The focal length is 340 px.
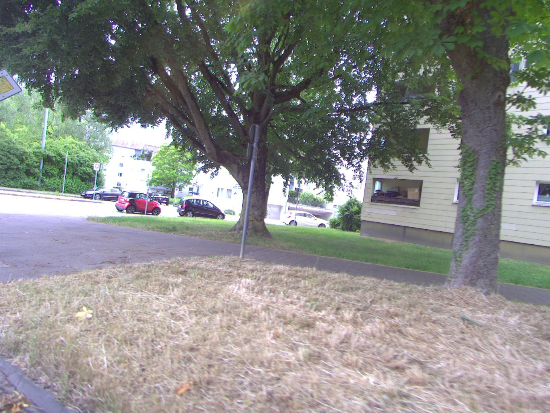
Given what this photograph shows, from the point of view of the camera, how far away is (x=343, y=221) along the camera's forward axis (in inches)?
993

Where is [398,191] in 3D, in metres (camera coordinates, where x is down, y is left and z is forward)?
(-0.82, -7.20, 19.79)

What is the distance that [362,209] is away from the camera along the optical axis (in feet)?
77.2

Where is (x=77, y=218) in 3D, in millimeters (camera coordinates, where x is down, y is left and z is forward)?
(507, 8441, 14540)

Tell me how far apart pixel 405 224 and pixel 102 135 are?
39.4 metres

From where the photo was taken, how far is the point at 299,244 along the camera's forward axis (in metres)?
11.5

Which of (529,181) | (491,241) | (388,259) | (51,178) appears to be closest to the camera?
(491,241)

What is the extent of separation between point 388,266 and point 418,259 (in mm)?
2790

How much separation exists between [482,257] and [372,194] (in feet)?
48.9

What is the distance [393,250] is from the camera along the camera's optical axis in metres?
13.6

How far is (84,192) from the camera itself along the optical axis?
111 ft

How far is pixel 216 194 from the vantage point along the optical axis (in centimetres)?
4623

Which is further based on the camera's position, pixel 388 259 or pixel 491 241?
pixel 388 259

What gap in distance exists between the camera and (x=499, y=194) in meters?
4.93

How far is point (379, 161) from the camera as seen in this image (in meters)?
15.6

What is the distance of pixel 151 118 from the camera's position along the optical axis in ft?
43.7

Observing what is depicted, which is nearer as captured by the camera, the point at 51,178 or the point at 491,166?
the point at 491,166

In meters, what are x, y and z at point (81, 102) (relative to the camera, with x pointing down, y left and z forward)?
(-3.25, 6.31, 11.18)

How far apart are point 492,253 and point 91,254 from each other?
7355 millimetres

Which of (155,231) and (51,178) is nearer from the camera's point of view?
(155,231)

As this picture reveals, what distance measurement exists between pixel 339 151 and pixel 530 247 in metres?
9.17

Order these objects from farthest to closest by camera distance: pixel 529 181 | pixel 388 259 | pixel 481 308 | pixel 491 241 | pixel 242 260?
pixel 529 181 > pixel 388 259 > pixel 242 260 > pixel 491 241 > pixel 481 308

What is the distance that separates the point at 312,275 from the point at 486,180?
305 centimetres
